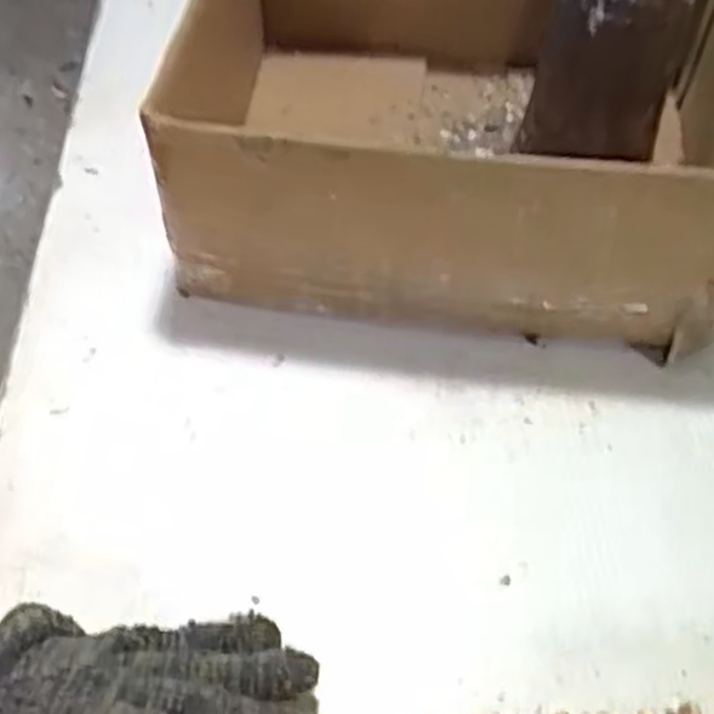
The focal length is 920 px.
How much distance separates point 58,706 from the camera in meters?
0.34

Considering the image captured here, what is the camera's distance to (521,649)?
422 mm

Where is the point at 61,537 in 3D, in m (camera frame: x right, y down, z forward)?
(-0.149, 0.091, 0.455)

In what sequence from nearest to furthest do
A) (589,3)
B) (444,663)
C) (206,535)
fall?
(444,663) < (206,535) < (589,3)

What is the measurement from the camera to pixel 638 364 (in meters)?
0.52

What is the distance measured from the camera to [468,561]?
445mm

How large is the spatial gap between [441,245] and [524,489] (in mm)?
133

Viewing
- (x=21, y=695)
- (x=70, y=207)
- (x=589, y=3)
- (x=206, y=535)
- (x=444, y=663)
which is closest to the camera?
(x=21, y=695)

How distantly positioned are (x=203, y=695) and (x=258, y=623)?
0.05 metres

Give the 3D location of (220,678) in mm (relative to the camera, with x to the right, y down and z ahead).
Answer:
(-57, 134, 377)

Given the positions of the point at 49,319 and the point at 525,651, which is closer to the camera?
the point at 525,651

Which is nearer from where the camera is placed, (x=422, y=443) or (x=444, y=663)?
(x=444, y=663)

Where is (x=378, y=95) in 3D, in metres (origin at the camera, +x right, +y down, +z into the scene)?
(0.015, -0.180, 0.642)

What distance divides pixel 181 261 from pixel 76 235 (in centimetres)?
8.9

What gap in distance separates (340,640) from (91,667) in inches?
4.44

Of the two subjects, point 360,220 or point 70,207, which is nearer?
point 360,220

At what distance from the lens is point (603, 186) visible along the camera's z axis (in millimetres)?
437

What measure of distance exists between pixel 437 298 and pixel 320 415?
3.58 inches

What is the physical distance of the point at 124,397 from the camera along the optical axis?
504mm

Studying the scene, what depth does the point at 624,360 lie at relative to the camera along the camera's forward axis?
1.707ft

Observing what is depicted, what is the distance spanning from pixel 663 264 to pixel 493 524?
0.517 feet

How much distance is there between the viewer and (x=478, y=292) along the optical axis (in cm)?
50.1

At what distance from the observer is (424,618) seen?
16.78 inches
